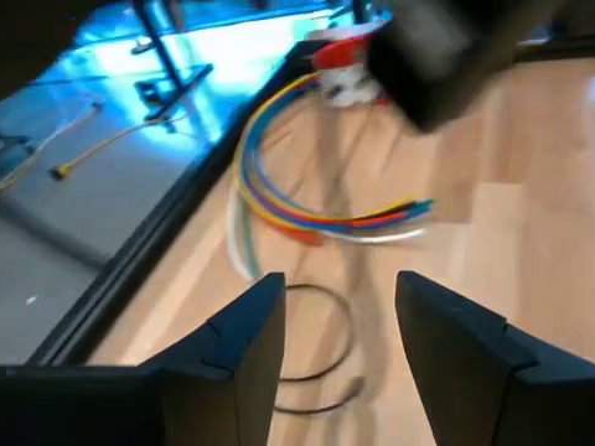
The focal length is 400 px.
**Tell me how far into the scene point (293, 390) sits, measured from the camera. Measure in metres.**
0.26 m

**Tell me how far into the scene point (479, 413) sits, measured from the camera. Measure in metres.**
0.06 m

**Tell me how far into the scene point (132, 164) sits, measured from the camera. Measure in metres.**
2.32 m

